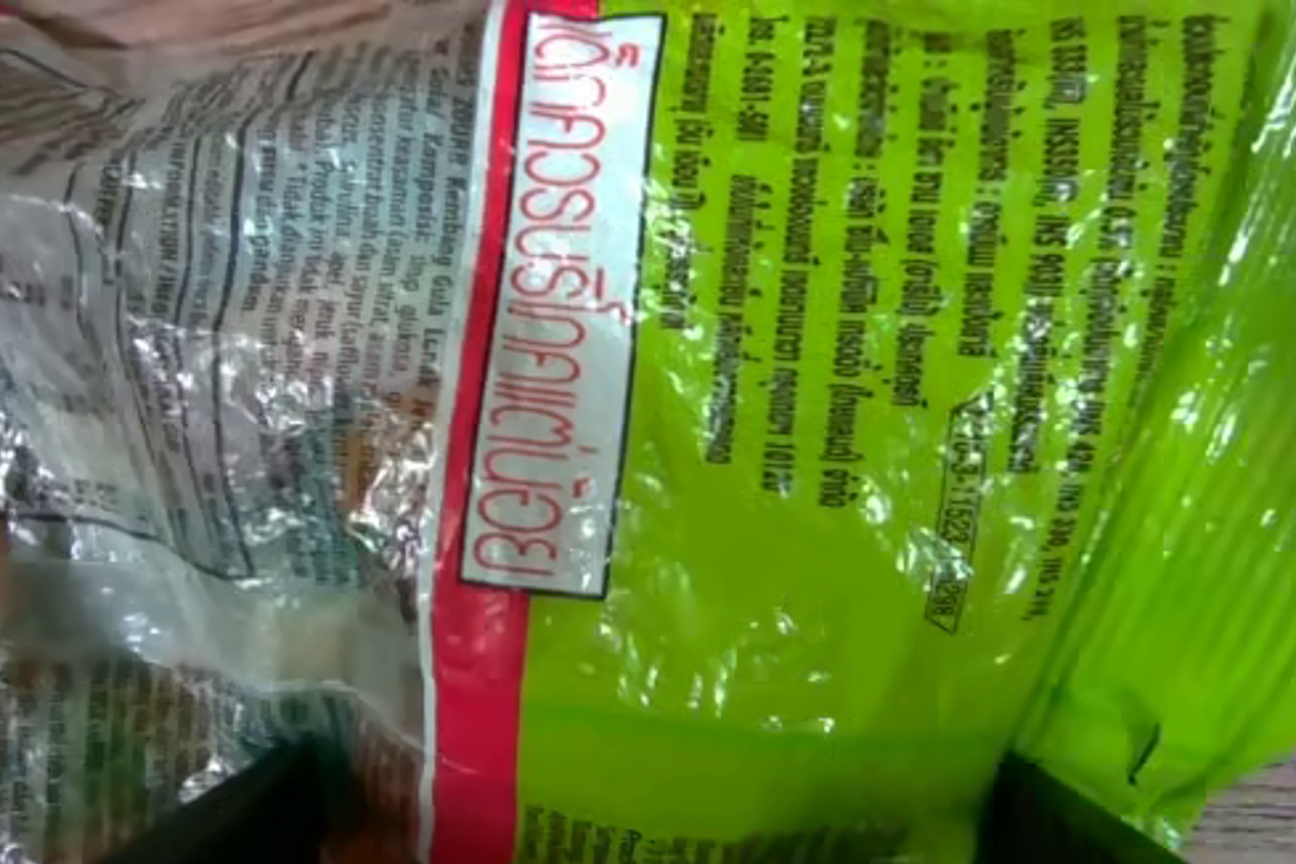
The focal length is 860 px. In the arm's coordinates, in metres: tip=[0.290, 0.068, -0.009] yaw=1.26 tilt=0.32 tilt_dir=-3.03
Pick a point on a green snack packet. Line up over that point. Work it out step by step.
Green snack packet: at (870, 401)
Where the gripper would land: (644, 789)
Offset right in the picture ≈ 0.022 m
Offset up in the picture ≈ 0.044 m
Picture right, in the arm's axes = (cos(yaw), sin(yaw)) = (cos(1.26), sin(1.26)) = (0.306, 0.952)
Picture up, in the arm's axes = (-sin(yaw), cos(yaw)) = (-0.952, 0.306)
Move = offset right × picture right + offset up × picture up = 0.022 × (0.306, 0.952) + 0.044 × (-0.952, 0.306) = (-0.035, 0.034) m
New position = tip + move = (0.290, 0.068) + (-0.035, 0.034) = (0.255, 0.102) m
Distance to move = √((-0.035)² + 0.034²) = 0.049 m
Lined up before moving (within 0.02 m)? 0.049 ≥ 0.02, so no
